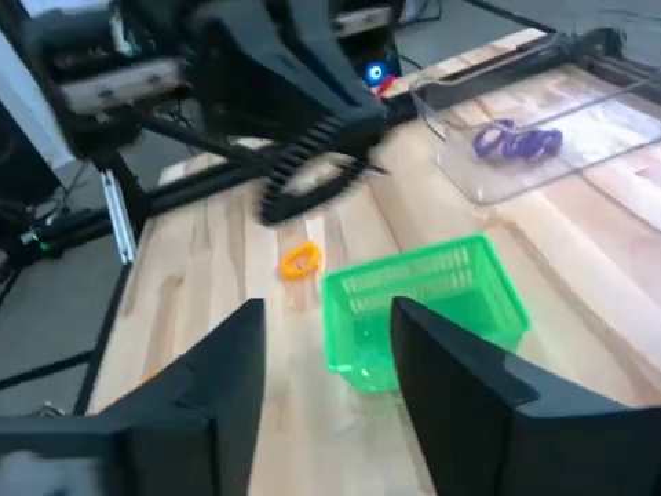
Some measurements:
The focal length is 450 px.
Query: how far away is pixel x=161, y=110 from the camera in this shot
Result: 190 millimetres
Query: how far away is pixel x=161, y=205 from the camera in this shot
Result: 749 millimetres
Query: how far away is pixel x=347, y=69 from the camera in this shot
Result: 176 millimetres
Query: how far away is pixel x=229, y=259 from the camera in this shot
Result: 591 millimetres
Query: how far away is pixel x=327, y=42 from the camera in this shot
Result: 181 millimetres
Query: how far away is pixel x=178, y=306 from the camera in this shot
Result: 549 millimetres
